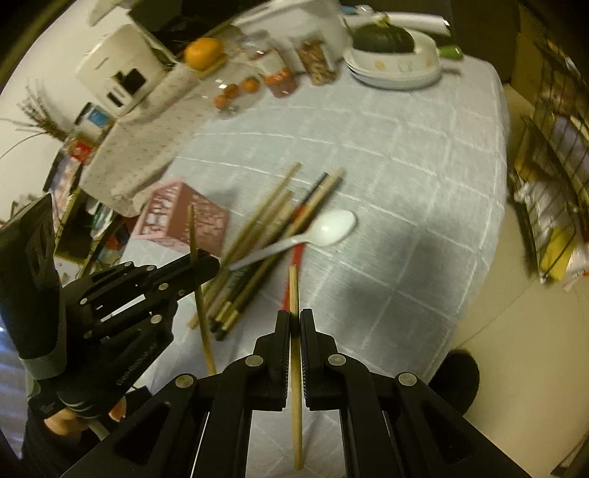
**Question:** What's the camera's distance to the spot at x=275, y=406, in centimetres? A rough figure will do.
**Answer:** 6

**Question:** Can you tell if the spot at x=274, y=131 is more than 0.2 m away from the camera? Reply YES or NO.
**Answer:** YES

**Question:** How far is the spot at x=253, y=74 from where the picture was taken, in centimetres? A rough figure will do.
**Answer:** 37

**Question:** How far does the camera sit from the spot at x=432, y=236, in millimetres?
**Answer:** 202

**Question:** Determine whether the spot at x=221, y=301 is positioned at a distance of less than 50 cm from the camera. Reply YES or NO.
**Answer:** YES

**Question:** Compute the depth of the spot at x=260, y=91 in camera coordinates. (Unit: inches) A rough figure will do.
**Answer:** 16

